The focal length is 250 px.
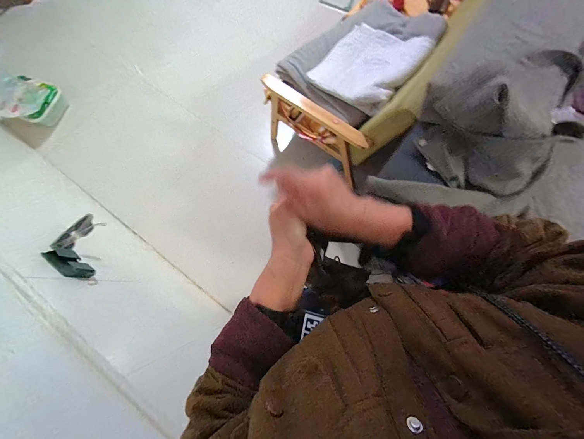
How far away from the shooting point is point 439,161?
28.82 inches

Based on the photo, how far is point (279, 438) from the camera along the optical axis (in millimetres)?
180

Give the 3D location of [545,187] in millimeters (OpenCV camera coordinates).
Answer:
(940, -118, 938)

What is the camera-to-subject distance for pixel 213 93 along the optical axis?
2370mm

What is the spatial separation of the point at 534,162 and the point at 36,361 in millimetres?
1251

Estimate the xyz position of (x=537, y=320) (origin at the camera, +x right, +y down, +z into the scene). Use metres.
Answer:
(0.190, 0.078, 0.196)

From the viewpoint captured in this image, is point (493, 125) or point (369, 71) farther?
point (369, 71)

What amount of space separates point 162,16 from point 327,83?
185.5cm

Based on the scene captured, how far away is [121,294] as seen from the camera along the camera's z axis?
0.729 m

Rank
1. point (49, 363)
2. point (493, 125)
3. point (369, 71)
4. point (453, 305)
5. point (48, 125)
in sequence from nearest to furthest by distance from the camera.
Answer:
point (453, 305) < point (49, 363) < point (493, 125) < point (369, 71) < point (48, 125)

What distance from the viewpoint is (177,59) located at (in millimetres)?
2170

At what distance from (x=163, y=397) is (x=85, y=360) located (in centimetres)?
15.4

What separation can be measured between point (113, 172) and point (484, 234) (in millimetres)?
2127

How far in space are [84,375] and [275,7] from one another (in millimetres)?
2728

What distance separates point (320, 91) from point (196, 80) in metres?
1.643

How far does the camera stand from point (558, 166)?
1.063 metres

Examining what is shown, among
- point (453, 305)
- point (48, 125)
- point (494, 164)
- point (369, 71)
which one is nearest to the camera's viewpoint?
point (453, 305)

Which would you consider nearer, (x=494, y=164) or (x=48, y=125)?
(x=494, y=164)

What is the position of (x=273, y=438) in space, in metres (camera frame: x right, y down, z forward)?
(-0.013, 0.157, 0.181)

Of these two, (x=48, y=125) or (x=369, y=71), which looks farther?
(x=48, y=125)

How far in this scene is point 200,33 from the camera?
214.1cm

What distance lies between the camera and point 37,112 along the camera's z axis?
1511 mm

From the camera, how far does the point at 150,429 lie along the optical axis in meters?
0.414
